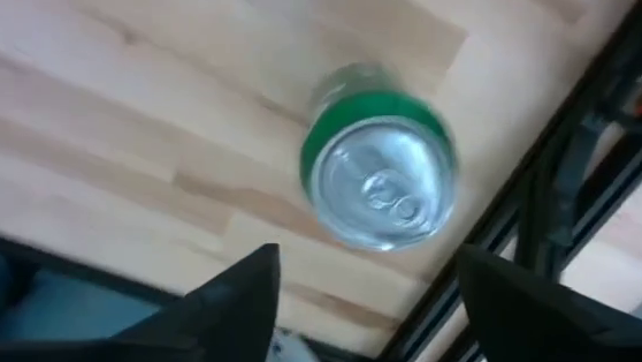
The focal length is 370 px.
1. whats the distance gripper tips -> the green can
3.9 cm
